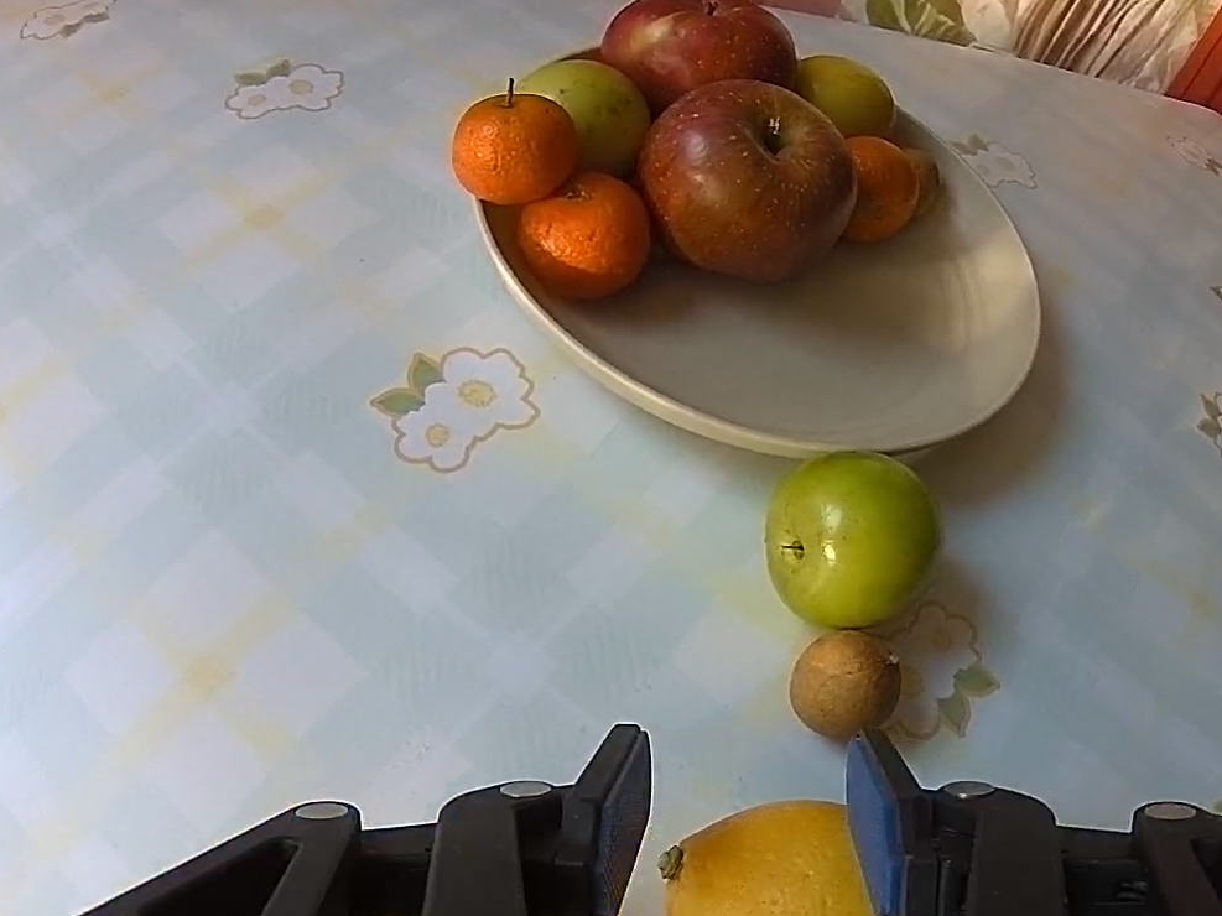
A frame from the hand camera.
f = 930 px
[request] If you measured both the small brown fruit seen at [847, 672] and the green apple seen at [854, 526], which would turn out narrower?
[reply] the small brown fruit
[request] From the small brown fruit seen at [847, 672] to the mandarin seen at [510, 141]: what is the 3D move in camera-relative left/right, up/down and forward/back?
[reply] left by 88 mm / up by 139 mm / forward by 13 mm
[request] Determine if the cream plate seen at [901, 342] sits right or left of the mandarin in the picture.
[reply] right
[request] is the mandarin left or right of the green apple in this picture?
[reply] left
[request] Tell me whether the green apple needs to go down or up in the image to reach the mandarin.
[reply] up
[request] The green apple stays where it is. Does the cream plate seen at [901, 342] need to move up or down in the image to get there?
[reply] down
